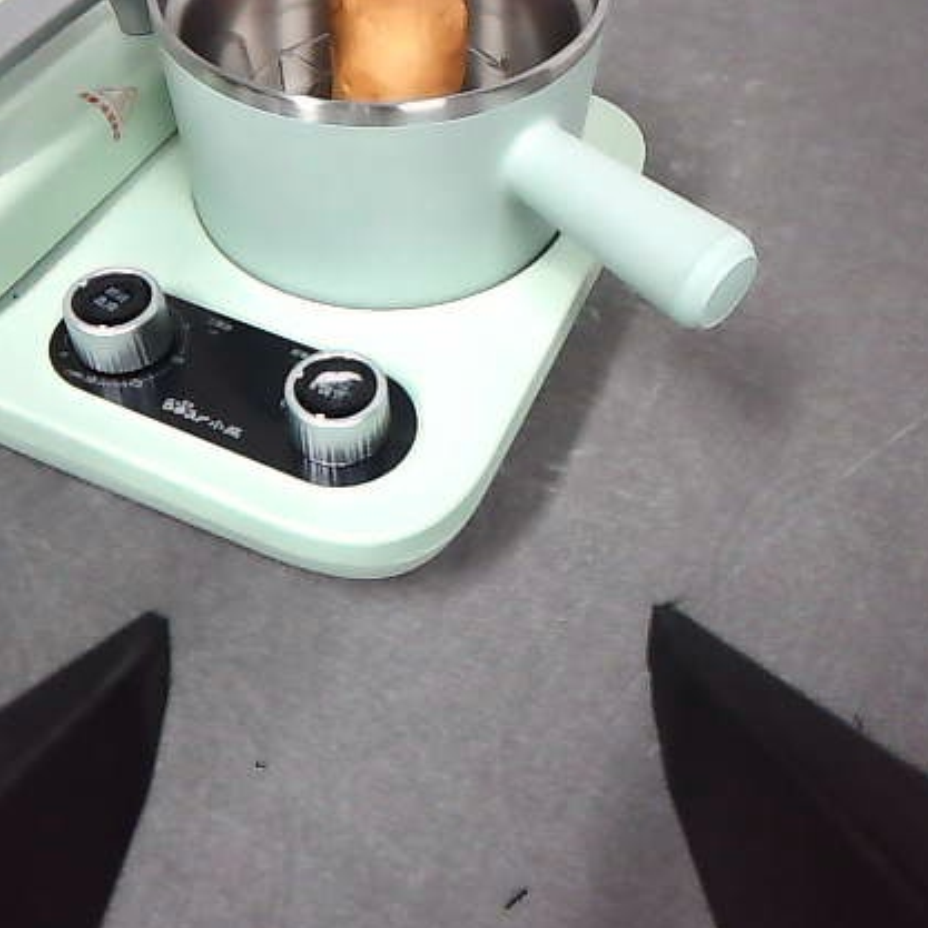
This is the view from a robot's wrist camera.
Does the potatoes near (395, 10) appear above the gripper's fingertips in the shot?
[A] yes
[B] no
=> [A]
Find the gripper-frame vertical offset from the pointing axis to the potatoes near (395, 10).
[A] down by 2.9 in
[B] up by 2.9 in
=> [B]
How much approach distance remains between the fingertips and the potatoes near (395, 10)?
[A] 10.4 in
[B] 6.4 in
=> [A]
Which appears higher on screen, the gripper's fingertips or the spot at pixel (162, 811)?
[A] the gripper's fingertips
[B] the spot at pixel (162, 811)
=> [A]
